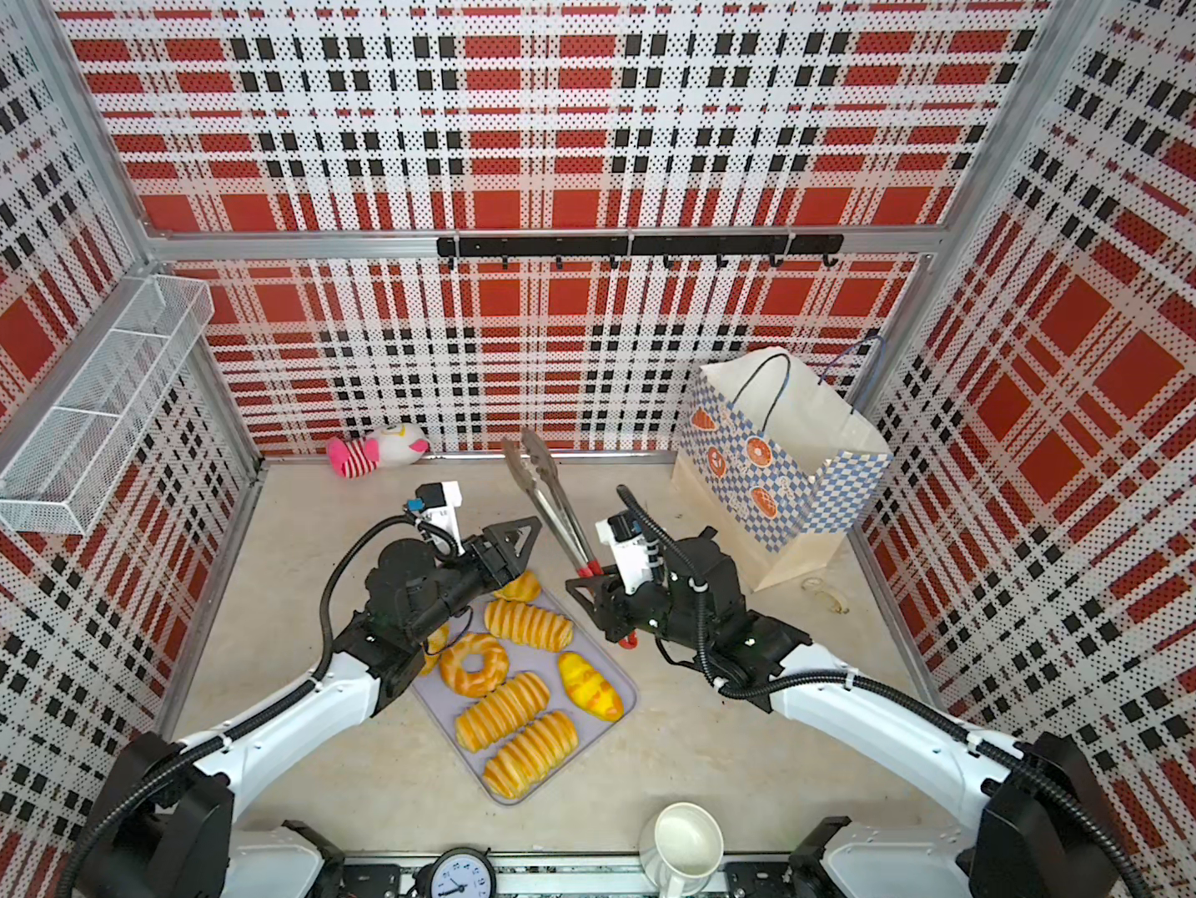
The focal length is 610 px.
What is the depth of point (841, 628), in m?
0.99
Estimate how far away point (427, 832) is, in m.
0.81
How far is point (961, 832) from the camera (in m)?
0.52
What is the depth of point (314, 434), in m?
1.24
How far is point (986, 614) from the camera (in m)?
0.88
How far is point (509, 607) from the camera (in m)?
0.97
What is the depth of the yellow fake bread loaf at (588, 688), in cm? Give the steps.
Endpoints: (557, 656), (620, 719)
Real size: about 12.7 cm
Size in the image = sqrt((620 - 557)^2 + (719 - 656)^2) = 89 px
Distance from the camera = focal length * real size / size in the image = 610 * 12.7 / 89 = 87.0 cm
